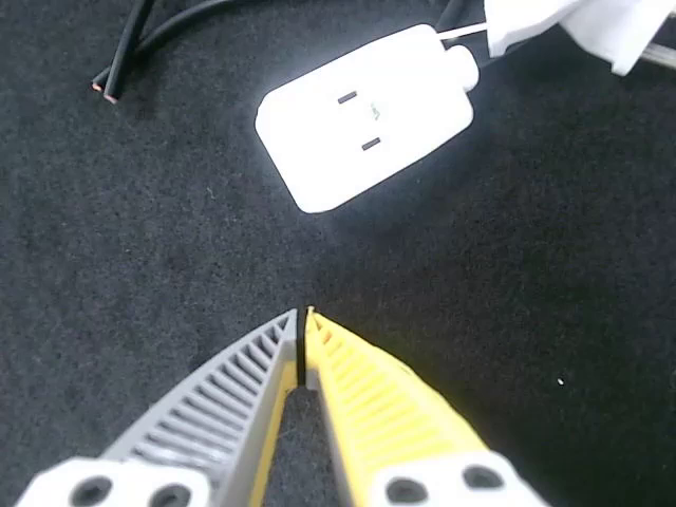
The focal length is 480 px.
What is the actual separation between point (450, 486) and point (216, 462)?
36mm

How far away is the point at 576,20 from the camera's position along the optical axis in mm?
129

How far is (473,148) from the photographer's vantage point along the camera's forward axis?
135 mm

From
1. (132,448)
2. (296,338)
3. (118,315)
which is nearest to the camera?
(132,448)

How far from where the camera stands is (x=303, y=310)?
136mm

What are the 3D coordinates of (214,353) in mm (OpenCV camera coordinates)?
(-32, 30, 137)

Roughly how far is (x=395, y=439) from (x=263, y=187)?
81mm

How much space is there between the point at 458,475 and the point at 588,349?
0.247 feet

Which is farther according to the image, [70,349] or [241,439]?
[70,349]

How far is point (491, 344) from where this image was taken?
130mm

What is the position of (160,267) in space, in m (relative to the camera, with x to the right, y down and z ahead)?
(-0.049, 0.006, 0.140)

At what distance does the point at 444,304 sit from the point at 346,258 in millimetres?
30

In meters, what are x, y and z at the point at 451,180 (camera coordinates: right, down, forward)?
(0.035, -0.019, 0.135)

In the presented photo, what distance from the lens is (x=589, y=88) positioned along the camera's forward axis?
0.133 meters

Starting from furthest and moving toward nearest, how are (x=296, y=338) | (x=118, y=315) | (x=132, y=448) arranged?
1. (x=118, y=315)
2. (x=296, y=338)
3. (x=132, y=448)

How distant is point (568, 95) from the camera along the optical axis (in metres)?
0.134

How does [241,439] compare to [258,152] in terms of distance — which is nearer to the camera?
[241,439]

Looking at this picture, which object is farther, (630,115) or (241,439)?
(630,115)

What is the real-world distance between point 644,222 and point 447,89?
65mm

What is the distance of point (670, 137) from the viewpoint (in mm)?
130

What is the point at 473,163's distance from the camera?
0.442 feet

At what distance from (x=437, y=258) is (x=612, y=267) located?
46 mm

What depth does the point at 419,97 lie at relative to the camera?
4.58 inches
